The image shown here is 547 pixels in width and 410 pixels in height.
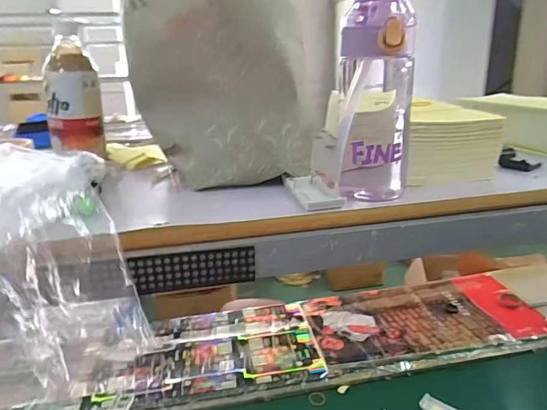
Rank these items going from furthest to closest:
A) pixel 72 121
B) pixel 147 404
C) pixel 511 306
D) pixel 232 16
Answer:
1. pixel 511 306
2. pixel 147 404
3. pixel 72 121
4. pixel 232 16

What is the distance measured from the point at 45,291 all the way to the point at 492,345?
1.139 meters

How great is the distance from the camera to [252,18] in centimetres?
44.7

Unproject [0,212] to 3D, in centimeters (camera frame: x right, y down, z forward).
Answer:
(-20.5, 0.5, 33.0)

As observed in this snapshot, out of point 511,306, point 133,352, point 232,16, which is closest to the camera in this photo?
point 232,16

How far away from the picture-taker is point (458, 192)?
503mm

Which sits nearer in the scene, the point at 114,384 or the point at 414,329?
the point at 114,384

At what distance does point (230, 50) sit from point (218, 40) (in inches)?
0.70

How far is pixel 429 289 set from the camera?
1.480 meters

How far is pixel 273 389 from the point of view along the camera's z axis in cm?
102.6

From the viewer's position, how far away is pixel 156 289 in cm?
39.7

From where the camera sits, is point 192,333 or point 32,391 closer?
point 32,391

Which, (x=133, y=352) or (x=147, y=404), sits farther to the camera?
(x=133, y=352)

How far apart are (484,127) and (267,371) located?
0.819 metres

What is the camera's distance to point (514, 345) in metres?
1.144

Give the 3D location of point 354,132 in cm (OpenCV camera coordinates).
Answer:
(8.5, -7.6, 45.1)

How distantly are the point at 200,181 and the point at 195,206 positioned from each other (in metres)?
0.031

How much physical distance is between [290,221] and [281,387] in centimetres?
75.3

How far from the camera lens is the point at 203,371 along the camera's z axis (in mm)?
1084

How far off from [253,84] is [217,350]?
34.37 inches

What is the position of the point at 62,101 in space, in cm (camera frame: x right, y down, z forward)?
(-27.5, -13.6, 56.9)

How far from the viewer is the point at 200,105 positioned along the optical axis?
49.4 cm

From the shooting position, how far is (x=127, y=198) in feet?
1.746
